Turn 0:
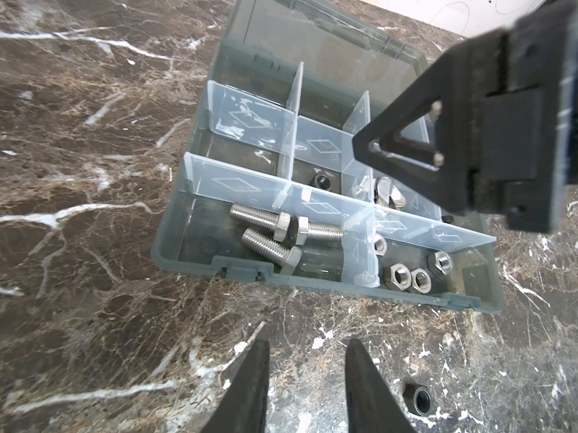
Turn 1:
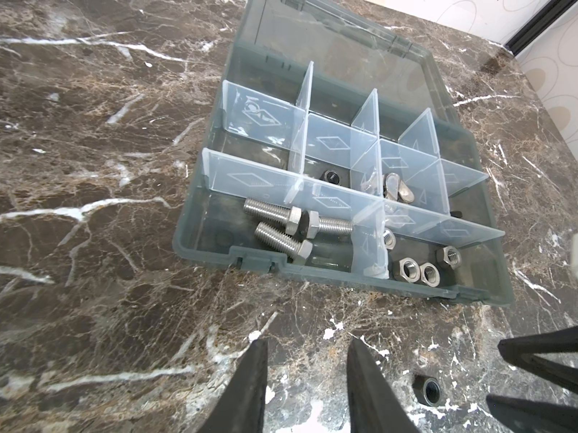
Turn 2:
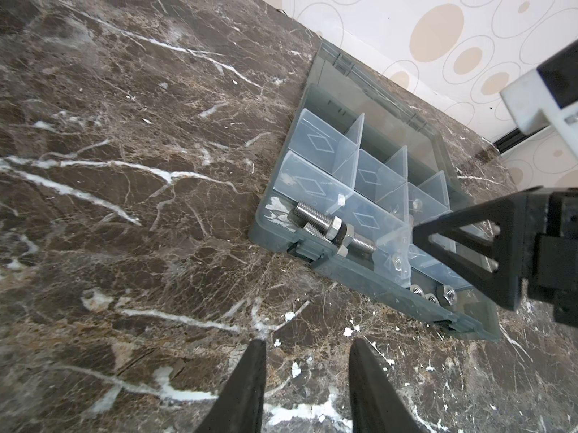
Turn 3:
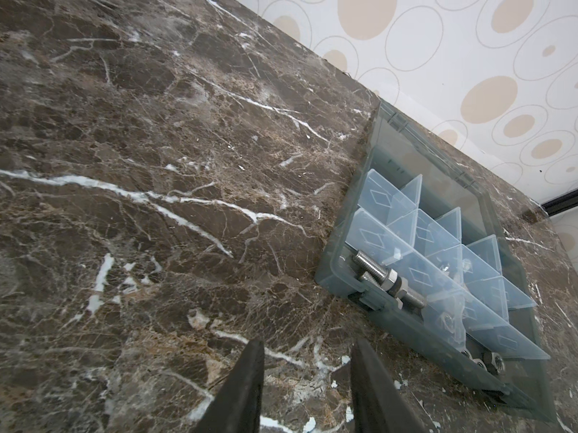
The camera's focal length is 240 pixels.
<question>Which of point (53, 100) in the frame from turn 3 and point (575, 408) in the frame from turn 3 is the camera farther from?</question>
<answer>My answer is point (575, 408) in the frame from turn 3.</answer>
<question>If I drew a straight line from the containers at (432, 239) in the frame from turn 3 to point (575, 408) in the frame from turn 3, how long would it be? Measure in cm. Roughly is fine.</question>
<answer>Straight line: 34 cm.</answer>
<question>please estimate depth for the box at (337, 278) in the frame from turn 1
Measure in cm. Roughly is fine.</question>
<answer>Close to 18 cm.</answer>
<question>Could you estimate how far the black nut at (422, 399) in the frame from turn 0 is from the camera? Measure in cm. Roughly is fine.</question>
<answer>Maybe 21 cm.</answer>
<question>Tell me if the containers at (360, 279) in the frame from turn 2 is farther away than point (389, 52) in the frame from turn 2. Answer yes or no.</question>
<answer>No</answer>
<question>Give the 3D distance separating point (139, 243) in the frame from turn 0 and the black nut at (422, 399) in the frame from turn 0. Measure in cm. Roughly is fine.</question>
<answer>Somewhere around 27 cm.</answer>
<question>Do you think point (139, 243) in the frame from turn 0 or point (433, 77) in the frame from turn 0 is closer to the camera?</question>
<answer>Point (433, 77) in the frame from turn 0 is closer to the camera.</answer>
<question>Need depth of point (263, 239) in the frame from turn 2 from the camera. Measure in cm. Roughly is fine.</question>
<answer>21 cm.</answer>
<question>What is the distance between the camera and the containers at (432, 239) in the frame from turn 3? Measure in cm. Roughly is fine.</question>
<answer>31 cm.</answer>
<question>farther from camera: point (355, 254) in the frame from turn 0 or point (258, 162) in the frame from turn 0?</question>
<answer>That would be point (258, 162) in the frame from turn 0.</answer>
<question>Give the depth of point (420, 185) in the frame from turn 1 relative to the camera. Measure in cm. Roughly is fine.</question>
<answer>It's about 26 cm away.</answer>
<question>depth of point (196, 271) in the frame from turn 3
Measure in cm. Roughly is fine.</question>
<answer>21 cm from the camera.</answer>
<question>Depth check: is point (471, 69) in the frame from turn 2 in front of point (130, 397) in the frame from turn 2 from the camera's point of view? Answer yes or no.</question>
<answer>No</answer>
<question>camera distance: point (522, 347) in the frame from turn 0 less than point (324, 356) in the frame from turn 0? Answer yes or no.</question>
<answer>No</answer>
